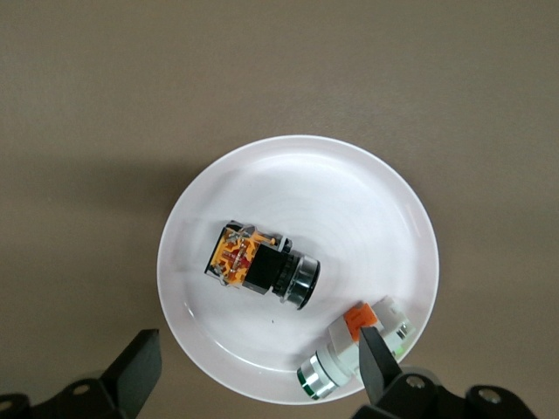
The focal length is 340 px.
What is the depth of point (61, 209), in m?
0.231
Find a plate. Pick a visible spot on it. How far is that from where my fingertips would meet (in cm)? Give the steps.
Where the fingertips would meet: at (259, 333), depth ≈ 16.4 cm
Plate: at (319, 191), depth ≈ 22.5 cm
Ahead = object depth - fingertip depth = 22.5 - 16.4 = 6.1 cm
Right of the fingertips ≈ 3.6 cm
Down from the fingertips ≈ -7.3 cm
Total distance = √(ahead² + right² + down²) = √(6.1² + 3.6² + (-7.3)²) = 10.2 cm
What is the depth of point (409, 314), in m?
0.232
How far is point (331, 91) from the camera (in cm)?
22.1
